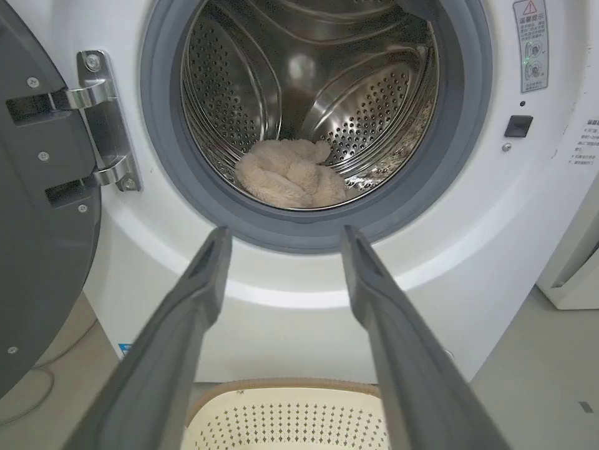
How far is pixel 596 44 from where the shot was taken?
24.9cm

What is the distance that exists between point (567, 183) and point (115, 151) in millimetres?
483

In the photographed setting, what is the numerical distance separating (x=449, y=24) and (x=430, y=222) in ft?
0.691

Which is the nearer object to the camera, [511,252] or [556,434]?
[511,252]

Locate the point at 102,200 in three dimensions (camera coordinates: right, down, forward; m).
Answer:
(-0.222, -0.027, 0.331)

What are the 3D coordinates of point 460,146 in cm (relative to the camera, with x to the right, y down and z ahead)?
(16.7, -8.2, 31.8)

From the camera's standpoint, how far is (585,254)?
25.57 inches

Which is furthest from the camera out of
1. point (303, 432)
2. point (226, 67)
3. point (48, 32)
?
point (226, 67)

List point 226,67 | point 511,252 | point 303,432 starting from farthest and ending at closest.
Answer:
1. point 226,67
2. point 303,432
3. point 511,252

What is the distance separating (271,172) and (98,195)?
0.769 feet

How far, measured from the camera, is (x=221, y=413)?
0.423m

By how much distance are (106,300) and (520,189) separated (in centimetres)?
54.3

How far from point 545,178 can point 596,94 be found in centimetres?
8.8

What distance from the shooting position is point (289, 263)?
1.341 feet

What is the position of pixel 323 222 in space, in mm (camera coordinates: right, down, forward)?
(32, -3, 425)

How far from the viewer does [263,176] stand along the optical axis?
449mm

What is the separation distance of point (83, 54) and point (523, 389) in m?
0.834

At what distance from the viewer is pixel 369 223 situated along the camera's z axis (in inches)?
14.94

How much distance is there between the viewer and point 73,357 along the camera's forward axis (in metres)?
0.600

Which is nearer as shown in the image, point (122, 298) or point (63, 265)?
point (63, 265)

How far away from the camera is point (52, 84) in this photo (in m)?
0.229

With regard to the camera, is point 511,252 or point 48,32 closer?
point 48,32

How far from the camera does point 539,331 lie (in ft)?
2.240
